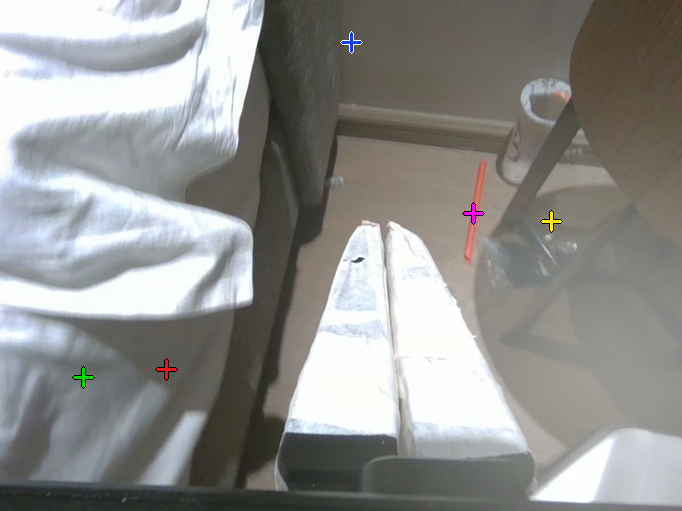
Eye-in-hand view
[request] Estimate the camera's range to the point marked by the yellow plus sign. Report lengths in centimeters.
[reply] 89.1
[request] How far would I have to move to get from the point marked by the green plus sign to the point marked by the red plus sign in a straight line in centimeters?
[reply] 7.0
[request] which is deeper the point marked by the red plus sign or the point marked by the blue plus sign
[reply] point marked by the blue plus sign
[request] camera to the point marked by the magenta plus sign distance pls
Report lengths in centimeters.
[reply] 90.5
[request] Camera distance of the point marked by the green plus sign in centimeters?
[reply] 24.1
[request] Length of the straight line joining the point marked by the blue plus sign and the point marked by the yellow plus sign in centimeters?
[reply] 50.0
